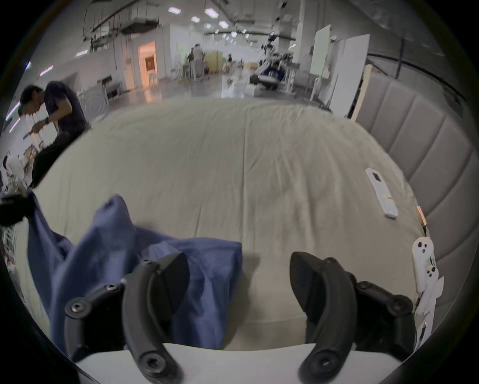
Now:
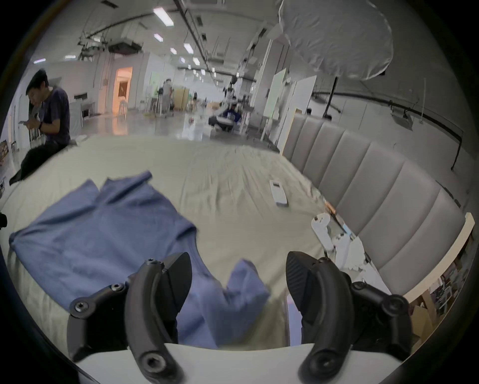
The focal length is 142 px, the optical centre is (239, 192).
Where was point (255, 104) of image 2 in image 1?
[300, 61]
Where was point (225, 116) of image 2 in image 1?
[267, 74]
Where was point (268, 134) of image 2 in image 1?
[317, 94]
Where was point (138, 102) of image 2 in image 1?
[169, 72]
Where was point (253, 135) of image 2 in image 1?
[301, 94]
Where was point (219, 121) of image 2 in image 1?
[262, 79]
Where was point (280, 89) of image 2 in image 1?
[327, 47]
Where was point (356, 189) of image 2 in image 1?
out of view
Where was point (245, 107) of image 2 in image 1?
[290, 64]
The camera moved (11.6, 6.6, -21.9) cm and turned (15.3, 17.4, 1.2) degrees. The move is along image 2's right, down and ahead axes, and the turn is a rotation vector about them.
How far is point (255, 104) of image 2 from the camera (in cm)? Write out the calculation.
In image 1: (300, 61)
Lens distortion: too large to triangulate
Depth ≈ 479.8 cm
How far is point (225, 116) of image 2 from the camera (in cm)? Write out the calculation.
In image 1: (267, 74)
Lens distortion: too large to triangulate
Depth ≈ 387.4 cm
